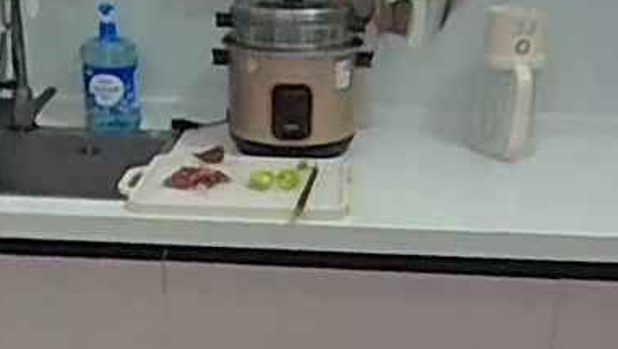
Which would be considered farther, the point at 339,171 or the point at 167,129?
the point at 167,129

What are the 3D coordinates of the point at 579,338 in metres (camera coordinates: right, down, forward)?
(0.464, 0.280, 1.587)

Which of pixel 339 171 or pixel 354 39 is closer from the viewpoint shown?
pixel 339 171

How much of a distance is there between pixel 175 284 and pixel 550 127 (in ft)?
3.010

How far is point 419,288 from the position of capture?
1506 millimetres

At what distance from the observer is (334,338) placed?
1547 mm

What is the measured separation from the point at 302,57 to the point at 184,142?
358mm

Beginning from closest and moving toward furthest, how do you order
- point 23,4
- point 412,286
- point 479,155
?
1. point 412,286
2. point 23,4
3. point 479,155

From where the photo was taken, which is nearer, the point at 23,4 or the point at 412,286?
the point at 412,286

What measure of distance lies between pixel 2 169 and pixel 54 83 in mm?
230

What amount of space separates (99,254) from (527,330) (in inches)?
28.47

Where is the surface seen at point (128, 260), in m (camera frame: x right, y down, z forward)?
(-0.291, 0.139, 1.516)

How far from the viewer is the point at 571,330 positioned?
1.578 meters

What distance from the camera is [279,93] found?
1.681 metres

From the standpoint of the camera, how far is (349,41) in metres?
1.735

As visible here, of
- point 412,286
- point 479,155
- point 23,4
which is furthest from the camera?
point 479,155

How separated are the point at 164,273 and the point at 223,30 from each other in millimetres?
454

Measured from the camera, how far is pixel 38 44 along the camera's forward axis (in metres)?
1.791

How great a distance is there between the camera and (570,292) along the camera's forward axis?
1.545 metres

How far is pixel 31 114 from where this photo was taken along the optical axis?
186.6 centimetres

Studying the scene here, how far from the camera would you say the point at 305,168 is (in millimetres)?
1588

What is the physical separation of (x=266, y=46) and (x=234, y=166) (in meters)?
0.218

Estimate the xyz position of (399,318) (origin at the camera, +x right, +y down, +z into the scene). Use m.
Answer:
(0.149, 0.237, 1.531)
